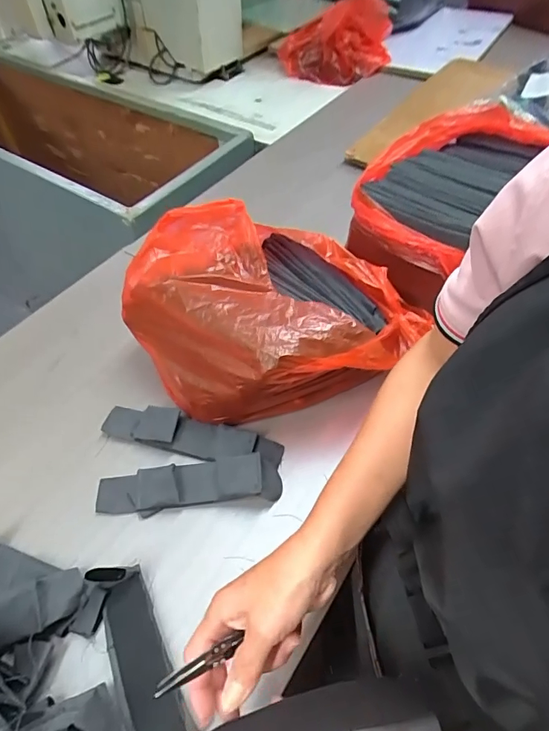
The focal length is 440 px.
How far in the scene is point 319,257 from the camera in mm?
587

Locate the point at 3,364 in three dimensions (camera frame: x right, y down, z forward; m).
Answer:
(-0.403, -0.002, 0.650)

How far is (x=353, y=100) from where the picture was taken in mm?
1062

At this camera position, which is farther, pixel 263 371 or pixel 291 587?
pixel 263 371

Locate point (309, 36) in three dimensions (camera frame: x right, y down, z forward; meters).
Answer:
(0.085, -0.808, 1.071)

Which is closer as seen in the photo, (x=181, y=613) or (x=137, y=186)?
(x=181, y=613)

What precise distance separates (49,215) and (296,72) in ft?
2.546

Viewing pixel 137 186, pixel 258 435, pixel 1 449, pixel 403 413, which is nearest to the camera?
pixel 403 413

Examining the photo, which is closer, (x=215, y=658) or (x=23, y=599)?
(x=215, y=658)

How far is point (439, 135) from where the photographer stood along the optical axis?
67.4 cm

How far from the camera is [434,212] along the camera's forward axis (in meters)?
0.514

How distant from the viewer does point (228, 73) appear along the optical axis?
1188 millimetres

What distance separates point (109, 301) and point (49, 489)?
305 millimetres

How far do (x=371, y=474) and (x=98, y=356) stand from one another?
1.546 ft

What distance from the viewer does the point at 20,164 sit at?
1.084 meters

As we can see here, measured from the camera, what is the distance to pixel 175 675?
0.863 ft

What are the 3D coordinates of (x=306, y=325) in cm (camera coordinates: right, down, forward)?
(3.4, -4.3, 46.5)

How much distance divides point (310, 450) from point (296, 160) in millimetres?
764

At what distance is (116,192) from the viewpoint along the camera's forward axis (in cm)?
169.1

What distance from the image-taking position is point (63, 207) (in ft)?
3.666

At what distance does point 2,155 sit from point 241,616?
50.75 inches

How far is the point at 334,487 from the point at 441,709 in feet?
0.566

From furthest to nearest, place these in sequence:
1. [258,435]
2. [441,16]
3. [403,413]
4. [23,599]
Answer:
[441,16], [258,435], [23,599], [403,413]
